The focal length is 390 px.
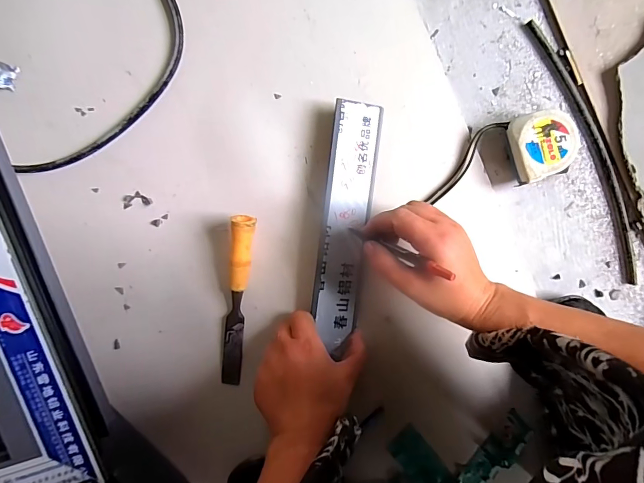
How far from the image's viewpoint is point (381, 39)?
0.405 metres

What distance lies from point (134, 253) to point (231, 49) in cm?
24.6

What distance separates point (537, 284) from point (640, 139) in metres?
0.190

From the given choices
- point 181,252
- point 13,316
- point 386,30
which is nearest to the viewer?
point 13,316

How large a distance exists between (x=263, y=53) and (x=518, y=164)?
0.294 m

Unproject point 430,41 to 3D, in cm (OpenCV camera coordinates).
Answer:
(11.7, -21.6, 40.4)

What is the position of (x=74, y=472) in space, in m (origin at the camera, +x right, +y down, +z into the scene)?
(-0.199, 0.186, 0.338)

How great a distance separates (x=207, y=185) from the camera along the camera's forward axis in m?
0.433

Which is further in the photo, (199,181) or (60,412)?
(199,181)

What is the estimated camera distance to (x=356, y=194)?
1.347ft

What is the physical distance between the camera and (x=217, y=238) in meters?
0.445

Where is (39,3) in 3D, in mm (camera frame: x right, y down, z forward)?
(-292, -248, 414)

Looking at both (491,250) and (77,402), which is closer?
(77,402)

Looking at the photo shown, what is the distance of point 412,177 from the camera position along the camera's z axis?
1.377ft

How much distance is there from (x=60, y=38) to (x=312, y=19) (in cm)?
26.6

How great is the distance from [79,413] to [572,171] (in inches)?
20.95

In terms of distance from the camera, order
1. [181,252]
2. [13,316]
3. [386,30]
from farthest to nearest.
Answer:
1. [181,252]
2. [386,30]
3. [13,316]

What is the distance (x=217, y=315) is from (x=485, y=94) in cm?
38.4

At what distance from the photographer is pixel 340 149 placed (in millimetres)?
401

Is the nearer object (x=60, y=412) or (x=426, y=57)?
(x=60, y=412)

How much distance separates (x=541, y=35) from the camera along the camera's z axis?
396mm

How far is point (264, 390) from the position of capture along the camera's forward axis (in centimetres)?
38.2

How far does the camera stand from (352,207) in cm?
41.2
